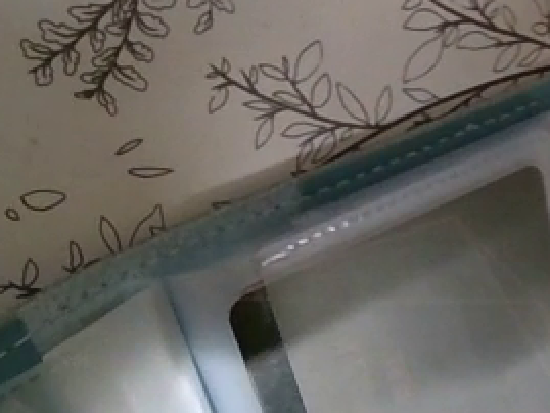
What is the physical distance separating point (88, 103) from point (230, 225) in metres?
0.026

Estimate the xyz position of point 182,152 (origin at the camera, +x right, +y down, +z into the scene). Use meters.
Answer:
(-0.012, -0.008, 0.115)

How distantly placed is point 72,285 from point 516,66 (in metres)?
0.078

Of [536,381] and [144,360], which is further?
[536,381]

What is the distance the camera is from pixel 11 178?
10.8cm

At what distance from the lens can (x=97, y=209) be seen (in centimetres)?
11.3

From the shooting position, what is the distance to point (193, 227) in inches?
4.62

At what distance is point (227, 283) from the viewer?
0.382 feet

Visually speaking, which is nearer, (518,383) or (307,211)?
(307,211)

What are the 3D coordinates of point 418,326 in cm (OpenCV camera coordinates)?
(2.4, 2.0, 13.0)

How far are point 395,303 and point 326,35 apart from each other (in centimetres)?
4.4

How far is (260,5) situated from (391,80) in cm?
2.4

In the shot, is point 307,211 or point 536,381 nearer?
point 307,211

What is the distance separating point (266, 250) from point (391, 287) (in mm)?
22

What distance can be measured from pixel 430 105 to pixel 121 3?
0.050 m

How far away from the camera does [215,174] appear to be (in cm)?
11.7

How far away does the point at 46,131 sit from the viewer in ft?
0.354

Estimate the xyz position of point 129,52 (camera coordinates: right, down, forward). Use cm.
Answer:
(-1.9, -2.0, 10.9)

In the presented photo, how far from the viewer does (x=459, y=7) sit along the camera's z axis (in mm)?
123

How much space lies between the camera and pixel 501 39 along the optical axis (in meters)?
0.128

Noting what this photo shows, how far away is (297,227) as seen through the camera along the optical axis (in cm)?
12.0
